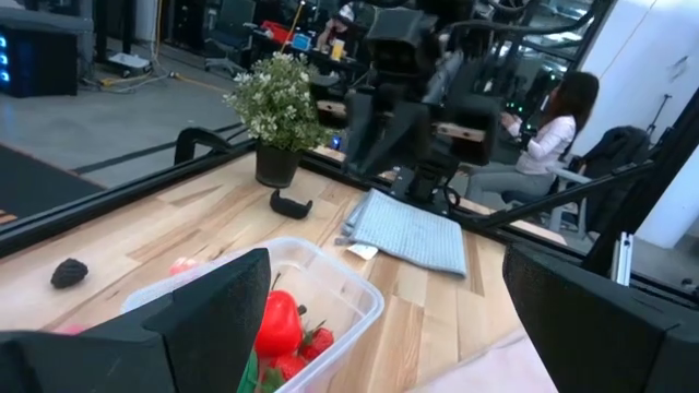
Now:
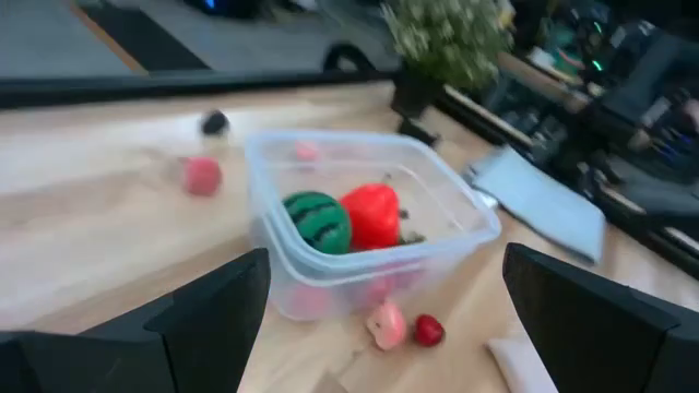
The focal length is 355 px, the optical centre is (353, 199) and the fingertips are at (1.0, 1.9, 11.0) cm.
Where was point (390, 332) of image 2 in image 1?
out of view
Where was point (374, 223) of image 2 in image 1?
[277, 334]
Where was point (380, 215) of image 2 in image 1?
[281, 323]
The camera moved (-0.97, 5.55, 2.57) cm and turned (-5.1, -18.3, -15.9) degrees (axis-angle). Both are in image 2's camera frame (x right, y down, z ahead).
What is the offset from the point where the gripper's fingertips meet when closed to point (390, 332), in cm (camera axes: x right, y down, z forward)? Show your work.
Match in image 1: out of view, so can't triangulate
Estimated depth ≈ 24.3 cm
Right of the camera = (x − centre x) × depth / focal length = (390 − 353) × 24.3 / 355 = 2.5 cm
Down from the camera = (y − centre y) × depth / focal length = (332 − 199) × 24.3 / 355 = 9.1 cm
Offset = (right, down, depth) − fingertips = (2.5, 9.1, 24.3) − (1.0, 1.9, 11.0) = (1.5, 7.2, 13.3) cm
If I closed now, would that point be between the fingertips? no
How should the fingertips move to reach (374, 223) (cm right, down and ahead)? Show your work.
Match in image 1: (277, 334)
Lens distortion: small
Corrected for the turn = (277, 334) rotated by (5.1, 18.3, 15.9) degrees = (363, 287)
Shift in y = 287 − 223 = 64 px
Pixels from centre = 287 − 199 = 88 px
Depth = (focal length × move down − pixels from centre × move ahead) / shift = (355 × 5.55 − 88 × 2.57) / 64 = (1970.25 − 226.16) / 64 = 1744.09 / 64 = 27.3 cm
Right of the camera = (x − centre x) × depth / focal length = (374 − 353) × 27.3 / 355 = 1.6 cm
Down from the camera = (y − centre y) × depth / focal length = (223 − 199) × 27.3 / 355 = 1.8 cm
Offset = (right, down, depth) − fingertips = (1.6, 1.8, 27.3) − (1.0, 1.9, 11.0) = (0.6, -0.1, 16.3) cm
If I closed now, would that point be between the fingertips? no
